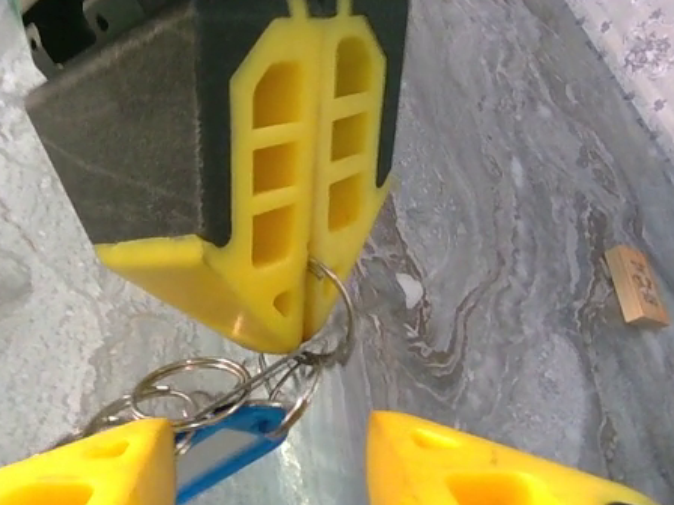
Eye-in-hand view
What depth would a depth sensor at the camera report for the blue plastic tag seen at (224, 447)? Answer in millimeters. ~121mm
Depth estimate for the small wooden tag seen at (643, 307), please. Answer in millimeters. ~413mm
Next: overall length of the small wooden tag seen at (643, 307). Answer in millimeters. ~61mm
